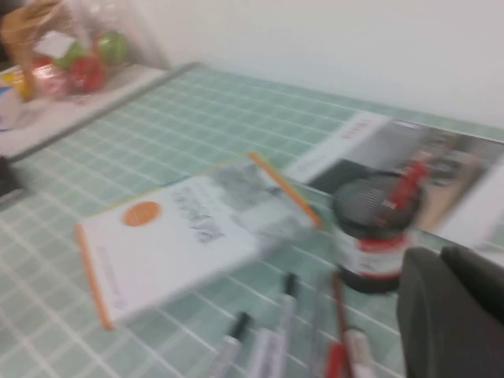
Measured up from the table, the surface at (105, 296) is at 1.6 in.
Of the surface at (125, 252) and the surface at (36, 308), the surface at (36, 308) is lower.
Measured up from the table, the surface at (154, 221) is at 1.7 in.
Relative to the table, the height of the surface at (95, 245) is 1.7 in.
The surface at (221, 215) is 1.7 in above the table.
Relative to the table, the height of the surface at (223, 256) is 1.6 in.
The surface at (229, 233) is 1.7 in above the table.
